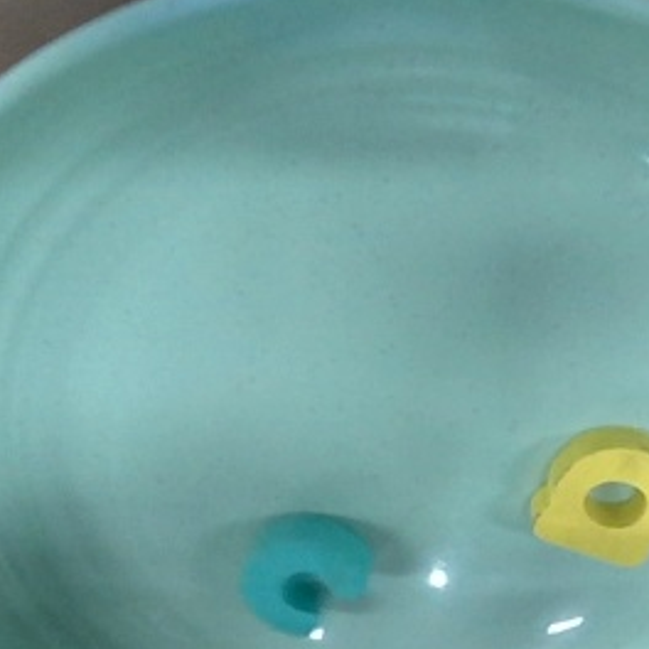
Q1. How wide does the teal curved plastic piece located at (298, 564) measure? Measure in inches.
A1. 0.9

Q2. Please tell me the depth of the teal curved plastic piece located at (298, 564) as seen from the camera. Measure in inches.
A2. 7.3

